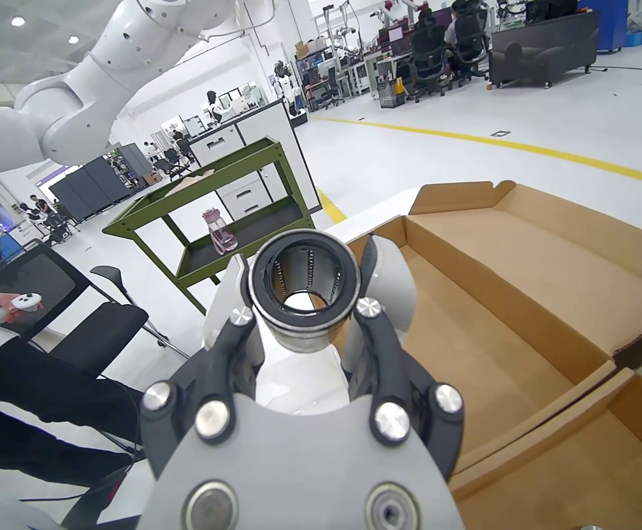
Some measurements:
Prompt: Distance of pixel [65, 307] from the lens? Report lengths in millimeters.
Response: Approximately 1066 mm

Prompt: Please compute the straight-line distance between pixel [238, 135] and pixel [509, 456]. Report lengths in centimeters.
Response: Approximately 201.9 cm

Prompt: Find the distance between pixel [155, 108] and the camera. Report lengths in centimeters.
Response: Approximately 512.9 cm

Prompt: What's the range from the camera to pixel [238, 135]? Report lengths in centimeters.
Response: Approximately 174.0 cm

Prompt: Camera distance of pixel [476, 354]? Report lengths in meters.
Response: Approximately 0.271 m

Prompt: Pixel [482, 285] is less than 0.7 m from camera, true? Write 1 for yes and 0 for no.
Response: 1

